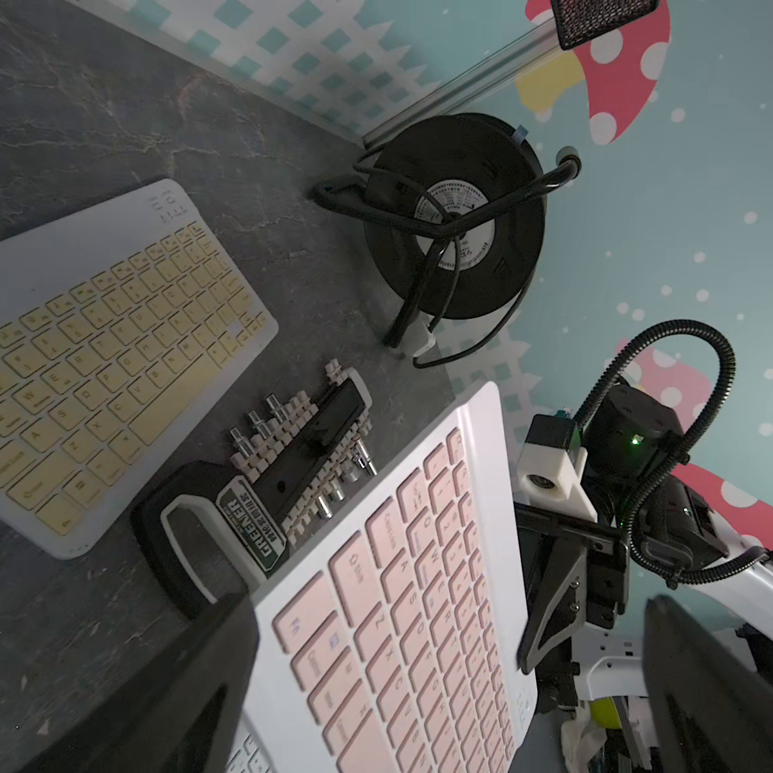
To center the pink-keyed keypad near <386, 632> on the tool axis, the gripper moves 0.9 inches to the left and 2.7 inches down.
Counting only the direction the gripper points, the pink-keyed keypad near <386, 632> is ahead of the jaw tips by 1.7 inches.
